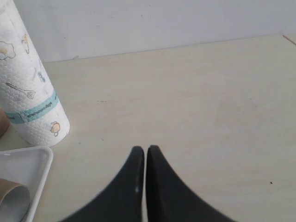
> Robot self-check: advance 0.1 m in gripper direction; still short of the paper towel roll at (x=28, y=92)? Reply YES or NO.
YES
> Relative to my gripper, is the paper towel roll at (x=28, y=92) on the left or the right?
left
